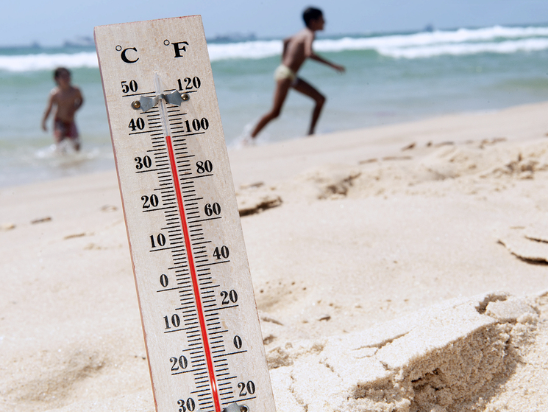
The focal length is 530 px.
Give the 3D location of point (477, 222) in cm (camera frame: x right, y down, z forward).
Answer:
(119, 10, 309)

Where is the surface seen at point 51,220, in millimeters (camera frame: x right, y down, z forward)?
(-1762, 117, 4263)

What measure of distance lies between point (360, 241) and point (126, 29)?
1906 mm

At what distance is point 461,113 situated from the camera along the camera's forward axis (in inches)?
367

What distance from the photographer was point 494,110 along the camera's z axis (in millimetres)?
9440

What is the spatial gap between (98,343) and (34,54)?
115 feet

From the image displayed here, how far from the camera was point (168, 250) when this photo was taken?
1.33 m

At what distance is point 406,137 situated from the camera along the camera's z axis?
254 inches

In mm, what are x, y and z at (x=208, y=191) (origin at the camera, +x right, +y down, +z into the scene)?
(-166, -36, 1359)

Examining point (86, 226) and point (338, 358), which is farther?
point (86, 226)

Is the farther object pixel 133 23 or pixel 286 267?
pixel 286 267

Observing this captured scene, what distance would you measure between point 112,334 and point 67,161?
222 inches

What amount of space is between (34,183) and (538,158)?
501 centimetres

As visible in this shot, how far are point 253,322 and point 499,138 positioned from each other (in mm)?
5162

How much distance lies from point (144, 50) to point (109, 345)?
4.28 feet

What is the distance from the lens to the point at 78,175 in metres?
6.19

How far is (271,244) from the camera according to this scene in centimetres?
291

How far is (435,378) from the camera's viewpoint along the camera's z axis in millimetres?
1570

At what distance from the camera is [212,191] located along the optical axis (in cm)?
136

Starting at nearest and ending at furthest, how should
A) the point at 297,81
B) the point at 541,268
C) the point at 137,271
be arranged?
1. the point at 137,271
2. the point at 541,268
3. the point at 297,81

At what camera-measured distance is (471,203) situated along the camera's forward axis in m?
3.38

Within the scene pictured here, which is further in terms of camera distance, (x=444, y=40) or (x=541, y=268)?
(x=444, y=40)

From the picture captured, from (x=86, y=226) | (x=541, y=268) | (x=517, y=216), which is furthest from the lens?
(x=86, y=226)
